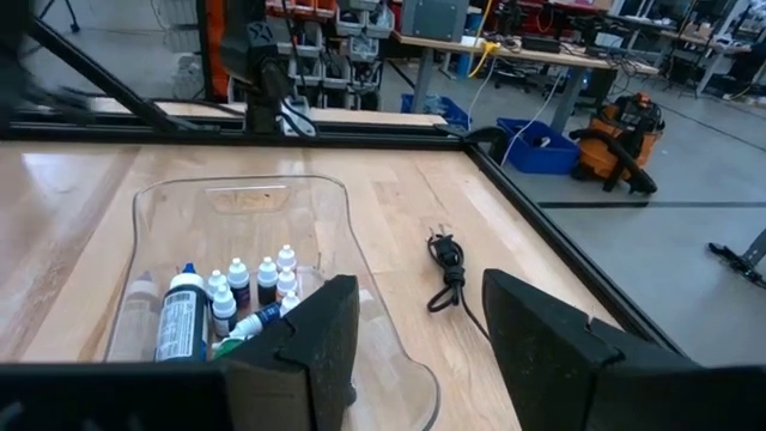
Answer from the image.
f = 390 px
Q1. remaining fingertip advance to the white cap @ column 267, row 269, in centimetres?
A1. 20.8 centimetres

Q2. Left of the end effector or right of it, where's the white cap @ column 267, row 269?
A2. left

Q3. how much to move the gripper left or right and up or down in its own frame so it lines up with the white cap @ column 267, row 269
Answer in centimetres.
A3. left 11.4 centimetres; down 10.6 centimetres

